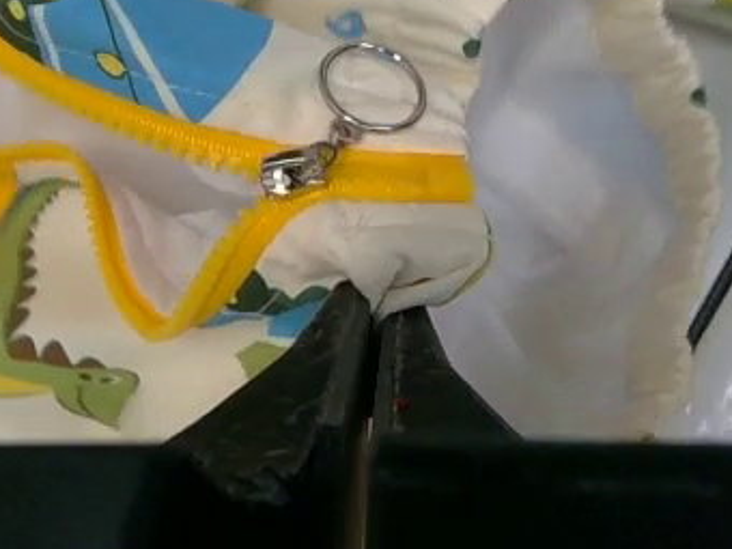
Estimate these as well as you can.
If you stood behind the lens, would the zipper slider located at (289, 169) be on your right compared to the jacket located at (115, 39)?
yes
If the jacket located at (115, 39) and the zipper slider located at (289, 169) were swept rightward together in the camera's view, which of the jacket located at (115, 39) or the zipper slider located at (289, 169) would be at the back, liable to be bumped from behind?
the jacket
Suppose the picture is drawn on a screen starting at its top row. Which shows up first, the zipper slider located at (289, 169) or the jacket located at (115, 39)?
the jacket
